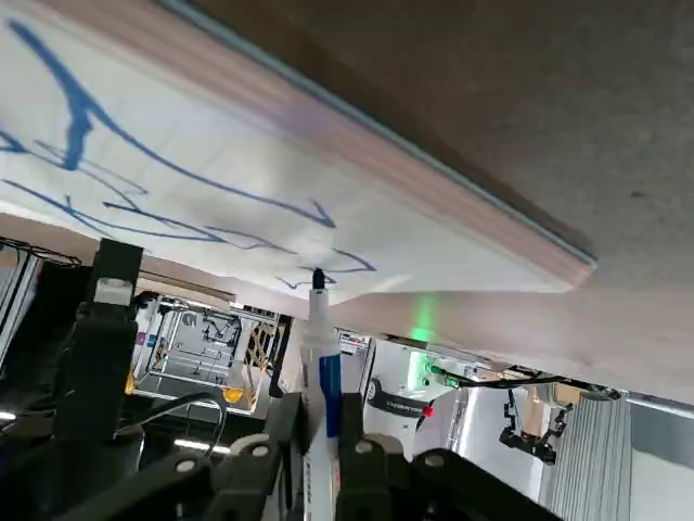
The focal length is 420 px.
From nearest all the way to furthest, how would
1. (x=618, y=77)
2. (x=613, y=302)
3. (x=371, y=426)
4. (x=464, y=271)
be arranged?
(x=618, y=77) → (x=464, y=271) → (x=613, y=302) → (x=371, y=426)

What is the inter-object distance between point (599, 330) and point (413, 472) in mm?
138

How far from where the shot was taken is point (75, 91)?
0.197ft

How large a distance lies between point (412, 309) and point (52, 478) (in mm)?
226

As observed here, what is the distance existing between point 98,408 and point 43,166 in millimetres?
142

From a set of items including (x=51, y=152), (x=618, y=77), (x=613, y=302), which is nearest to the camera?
(x=618, y=77)

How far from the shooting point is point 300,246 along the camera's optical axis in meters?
0.126

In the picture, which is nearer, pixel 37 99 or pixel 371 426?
pixel 37 99

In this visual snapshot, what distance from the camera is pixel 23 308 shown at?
4.100ft

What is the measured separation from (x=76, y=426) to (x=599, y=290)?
223mm

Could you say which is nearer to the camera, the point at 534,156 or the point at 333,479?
the point at 534,156

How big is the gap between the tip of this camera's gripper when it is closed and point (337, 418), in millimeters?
17

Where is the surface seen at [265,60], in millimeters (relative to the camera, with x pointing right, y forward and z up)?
(-11, 54, 26)

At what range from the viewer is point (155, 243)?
18.5 cm

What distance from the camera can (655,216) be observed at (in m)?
0.073

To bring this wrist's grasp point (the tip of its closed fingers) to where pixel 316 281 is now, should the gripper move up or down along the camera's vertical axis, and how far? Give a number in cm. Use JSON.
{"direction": "up", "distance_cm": 4.8}

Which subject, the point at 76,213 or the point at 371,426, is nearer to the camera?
the point at 76,213

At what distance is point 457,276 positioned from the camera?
0.125 meters

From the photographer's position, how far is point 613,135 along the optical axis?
0.054m

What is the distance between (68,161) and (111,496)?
74mm

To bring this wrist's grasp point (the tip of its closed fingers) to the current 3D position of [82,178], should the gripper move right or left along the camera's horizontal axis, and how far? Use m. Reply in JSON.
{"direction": "left", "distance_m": 0.056}

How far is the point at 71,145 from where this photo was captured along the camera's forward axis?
8.1 cm

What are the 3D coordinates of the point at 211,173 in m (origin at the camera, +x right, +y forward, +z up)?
(-0.026, 0.080, 0.017)

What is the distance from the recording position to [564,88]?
48 mm

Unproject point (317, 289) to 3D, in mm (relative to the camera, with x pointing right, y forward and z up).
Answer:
(-11, 148, -9)

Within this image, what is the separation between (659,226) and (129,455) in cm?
27.4

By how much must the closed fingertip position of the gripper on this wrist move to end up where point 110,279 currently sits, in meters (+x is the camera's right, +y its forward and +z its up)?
(-0.117, 0.063, 0.046)
